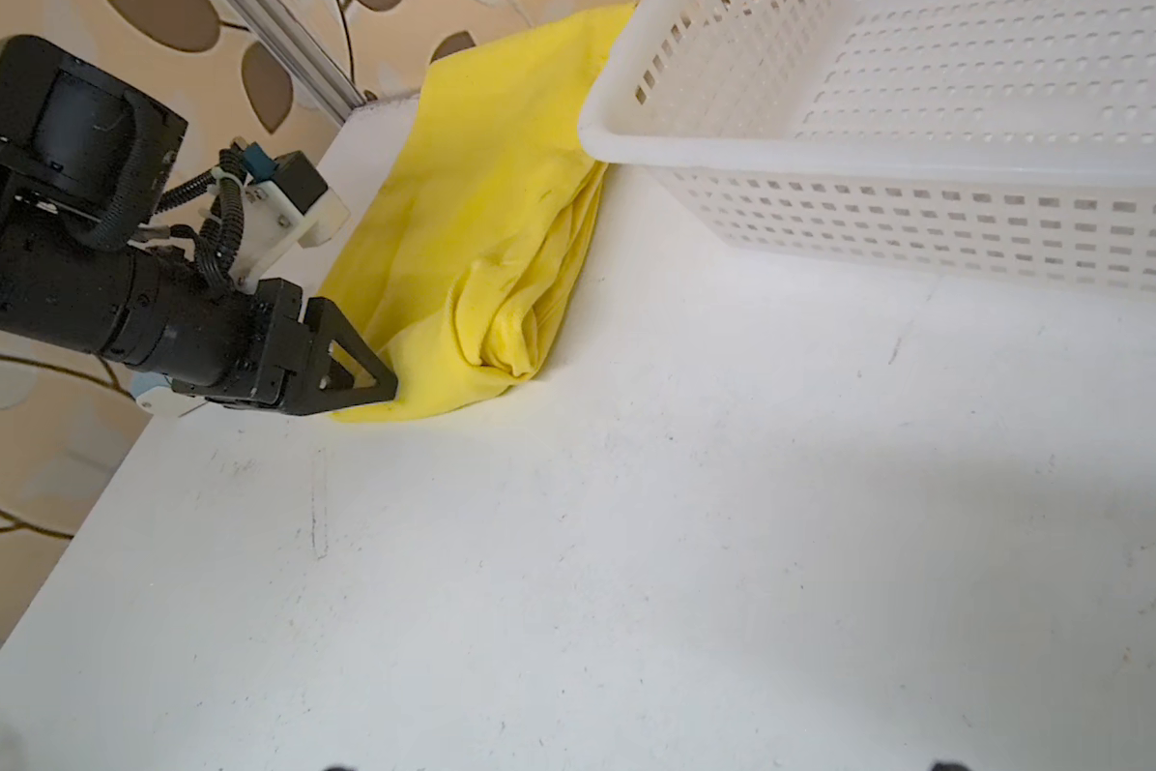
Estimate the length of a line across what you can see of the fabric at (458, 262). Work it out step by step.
Actual size ≈ 32.6 cm
Endpoints: (391, 420), (564, 19)
Size in pixels = √((564 − 391)² + (420 − 19)²) = 437 px
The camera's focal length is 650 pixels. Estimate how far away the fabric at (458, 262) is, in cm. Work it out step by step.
Distance from the camera = focal length × actual size / size in pixels = 650 × 32.6 / 437 = 48.5 cm
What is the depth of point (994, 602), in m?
0.235
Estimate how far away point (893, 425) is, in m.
0.283
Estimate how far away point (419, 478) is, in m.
0.408
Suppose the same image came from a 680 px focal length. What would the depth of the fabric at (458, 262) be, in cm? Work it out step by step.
Distance from the camera = focal length × actual size / size in pixels = 680 × 32.6 / 437 = 50.7 cm
